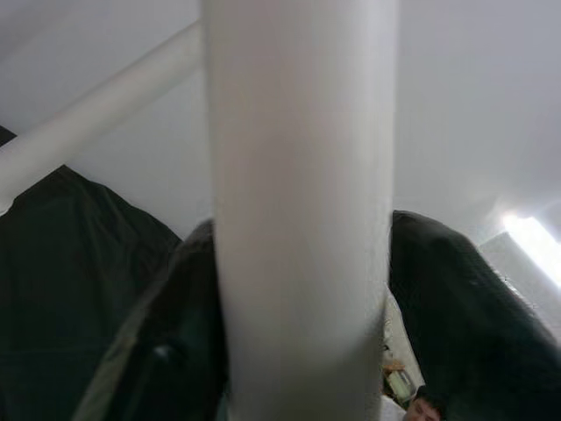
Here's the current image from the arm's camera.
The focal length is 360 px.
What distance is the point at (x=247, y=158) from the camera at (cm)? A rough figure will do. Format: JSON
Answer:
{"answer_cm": 6}
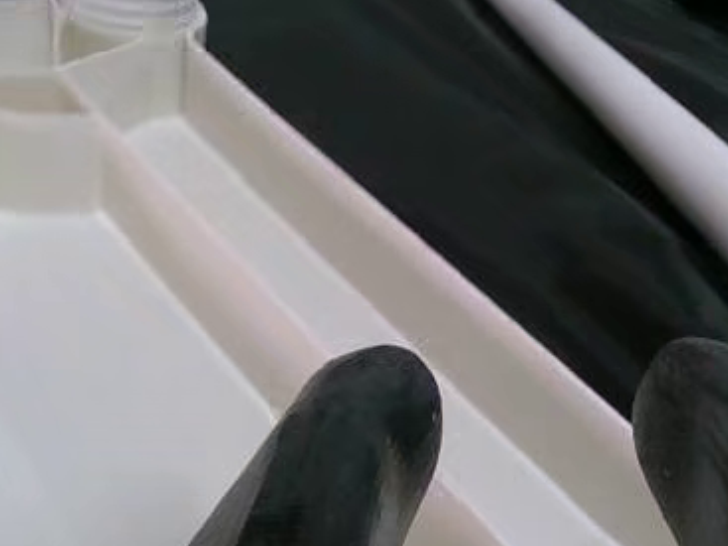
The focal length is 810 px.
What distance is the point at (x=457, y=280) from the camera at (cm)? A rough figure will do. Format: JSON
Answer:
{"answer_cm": 24}
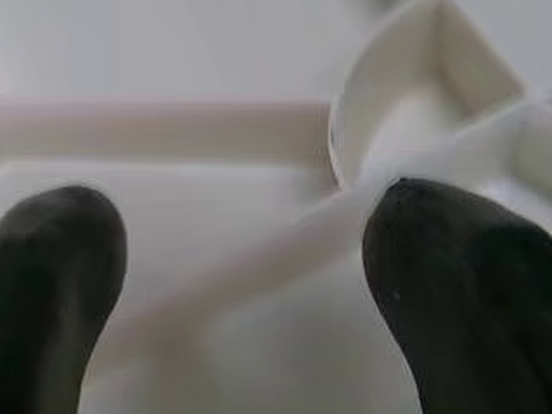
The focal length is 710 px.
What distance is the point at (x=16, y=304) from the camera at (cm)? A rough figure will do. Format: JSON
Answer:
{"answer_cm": 7}
